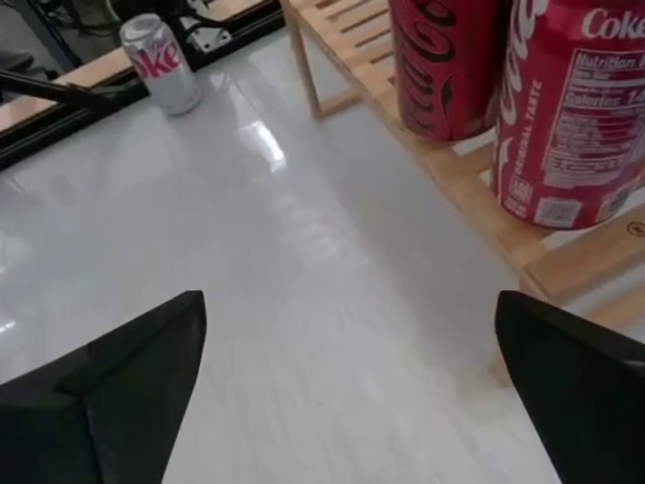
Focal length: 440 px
> Find the silver diet-cola can. Give the pixel, then the depth in millimeters. Return JSON.
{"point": [160, 61], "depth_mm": 562}
> what depth is the red cans at (583, 100) at
[millimeters] Return JSON.
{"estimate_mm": 153}
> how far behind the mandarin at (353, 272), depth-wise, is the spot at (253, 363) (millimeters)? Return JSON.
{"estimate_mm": null}
> Which has more distance from the camera: the spot at (261, 256) or the spot at (555, 453)? Return JSON.
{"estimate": "spot at (261, 256)"}
> How far apart are the spot at (462, 148) and the spot at (376, 356) in real space, point to point (millimeters)? Return JSON.
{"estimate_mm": 198}
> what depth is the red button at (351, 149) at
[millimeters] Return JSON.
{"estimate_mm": null}
> Could you figure out which of the shelf at (612, 235) and the spot at (487, 296) is farther away? Return JSON.
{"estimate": "spot at (487, 296)"}
